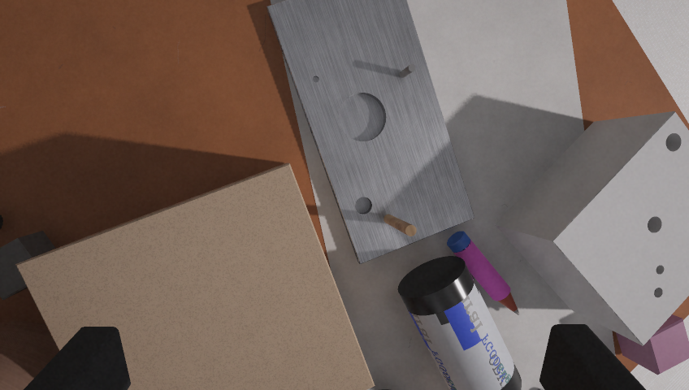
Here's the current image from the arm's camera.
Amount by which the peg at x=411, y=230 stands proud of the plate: 5 cm
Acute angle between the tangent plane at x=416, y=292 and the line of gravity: 0 degrees
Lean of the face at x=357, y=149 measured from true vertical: 90 degrees
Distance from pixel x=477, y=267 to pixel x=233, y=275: 19 cm
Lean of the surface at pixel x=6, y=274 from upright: 90 degrees
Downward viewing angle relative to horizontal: 79 degrees
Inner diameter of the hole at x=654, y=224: 1 cm
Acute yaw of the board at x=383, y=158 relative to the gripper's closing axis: 70 degrees
